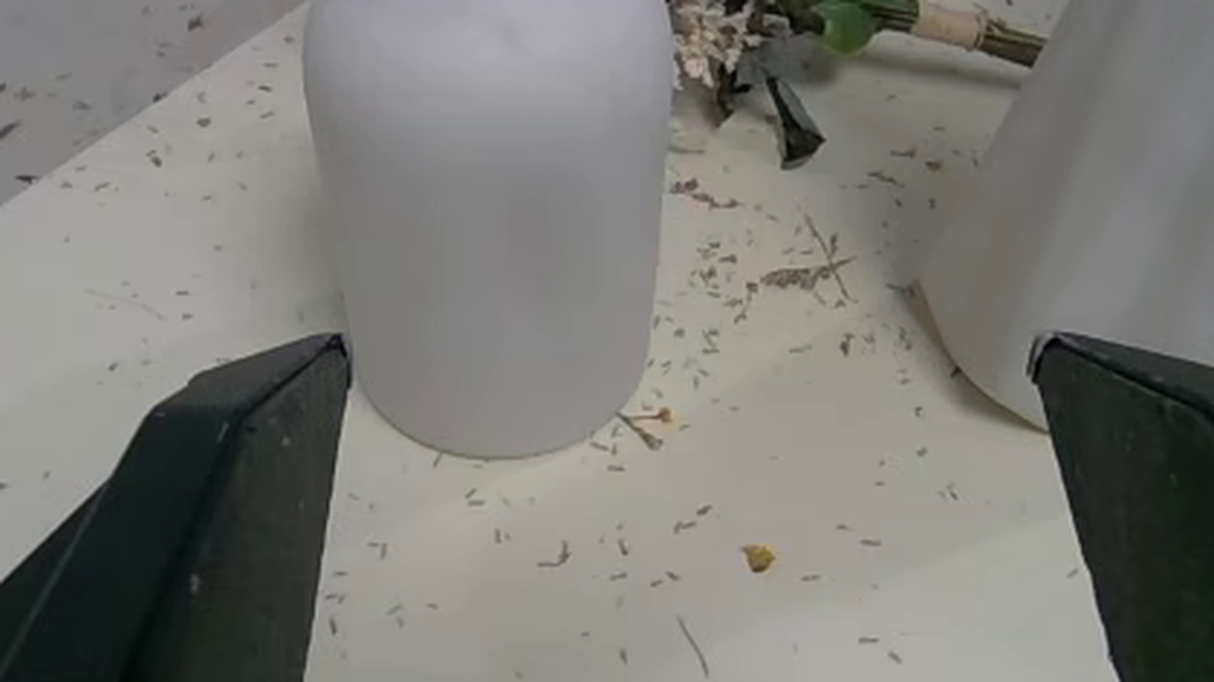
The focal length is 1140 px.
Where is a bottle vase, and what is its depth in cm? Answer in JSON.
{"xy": [487, 114], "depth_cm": 20.5}
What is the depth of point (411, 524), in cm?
26.0
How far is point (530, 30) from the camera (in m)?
0.202
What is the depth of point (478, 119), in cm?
20.5
